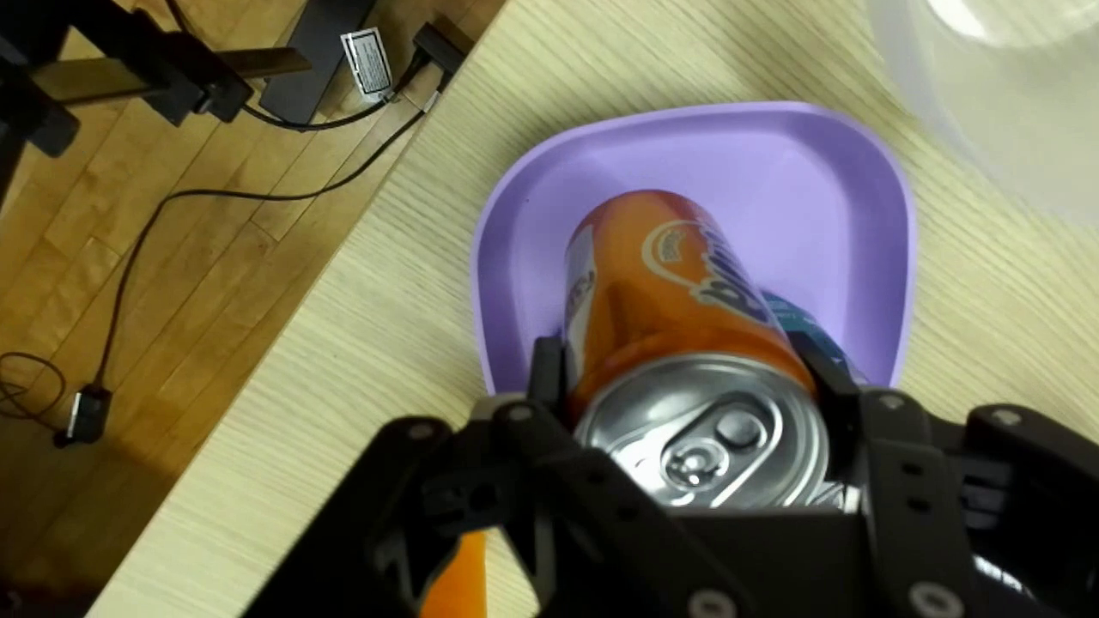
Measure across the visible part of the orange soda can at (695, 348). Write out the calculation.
Actual size ≈ 4.8 cm
Endpoints: (566, 356), (789, 343)
Size in pixels = √((789 - 566)² + (356 - 343)²) = 223 px
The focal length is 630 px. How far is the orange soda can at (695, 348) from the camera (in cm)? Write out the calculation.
Distance from the camera = focal length × actual size / size in pixels = 630 × 4.8 / 223 = 13.6 cm
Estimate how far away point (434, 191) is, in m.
0.274
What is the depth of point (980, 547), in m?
0.116
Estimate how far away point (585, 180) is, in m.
0.270
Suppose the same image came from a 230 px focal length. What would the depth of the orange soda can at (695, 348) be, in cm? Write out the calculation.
Distance from the camera = focal length × actual size / size in pixels = 230 × 4.8 / 223 = 5.0 cm
